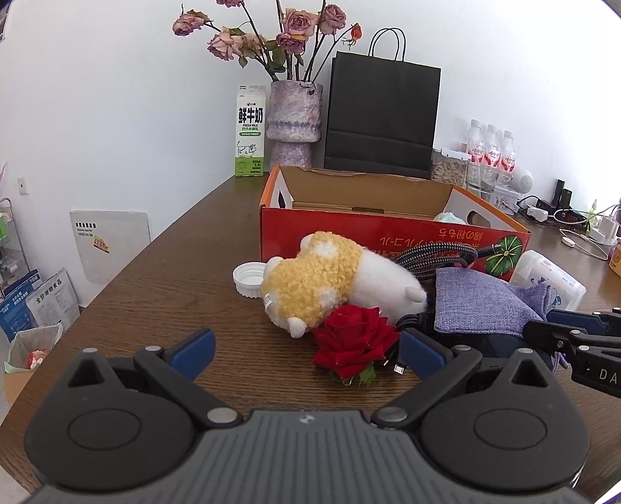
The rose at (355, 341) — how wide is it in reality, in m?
0.056 metres

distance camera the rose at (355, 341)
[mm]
186 millimetres

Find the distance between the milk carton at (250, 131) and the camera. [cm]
65.2 centimetres

